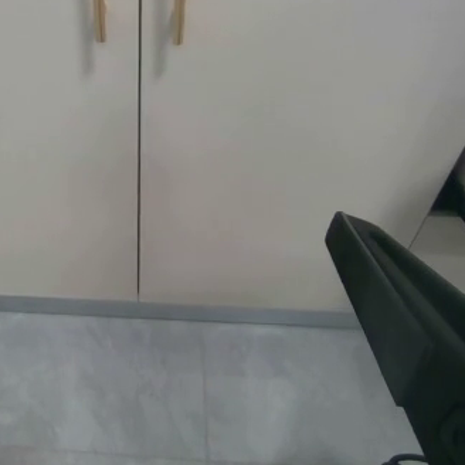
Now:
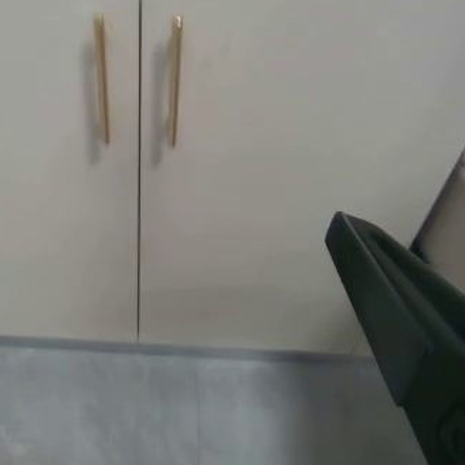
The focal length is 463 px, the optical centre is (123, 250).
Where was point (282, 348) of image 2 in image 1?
[297, 306]
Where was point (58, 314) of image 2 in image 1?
[50, 267]
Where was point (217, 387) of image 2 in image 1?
[225, 353]
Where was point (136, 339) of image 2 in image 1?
[137, 297]
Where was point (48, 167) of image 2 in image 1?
[34, 81]
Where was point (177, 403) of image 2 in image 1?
[181, 369]
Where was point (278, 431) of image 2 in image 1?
[292, 399]
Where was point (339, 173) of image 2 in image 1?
[367, 84]
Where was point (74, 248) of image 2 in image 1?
[65, 185]
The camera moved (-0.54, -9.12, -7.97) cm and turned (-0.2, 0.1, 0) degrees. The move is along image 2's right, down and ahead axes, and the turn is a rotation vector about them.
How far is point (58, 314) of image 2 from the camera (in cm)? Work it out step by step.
Match in image 1: (50, 267)
Lens distortion: small
With the camera's turn undone = (50, 267) rotated by (0.2, -0.1, 0) degrees = (49, 265)
Parallax in y = 265 − 314 = -49 px
Pixels from centre = 265 − 250 = 15 px
Depth = (focal length × move down − pixels from centre × move ahead) / parallax = (463 × (-9.12) − 15 × (-7.97)) / (-49) = (-4222.56 − (-119.55)) / (-49) = -4103.01 / (-49) = 83.7 cm
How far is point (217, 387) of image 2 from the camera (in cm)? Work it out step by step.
Match in image 1: (225, 353)
Lens distortion: small
With the camera's turn undone = (225, 353) rotated by (0.2, -0.1, 0) degrees = (224, 351)
Parallax in y = 351 − 387 = -36 px
Pixels from centre = 351 − 250 = 101 px
Depth = (focal length × move down − pixels from centre × move ahead) / parallax = (463 × (-9.12) − 101 × (-7.97)) / (-36) = (-4222.56 − (-804.97)) / (-36) = -3417.59 / (-36) = 94.9 cm
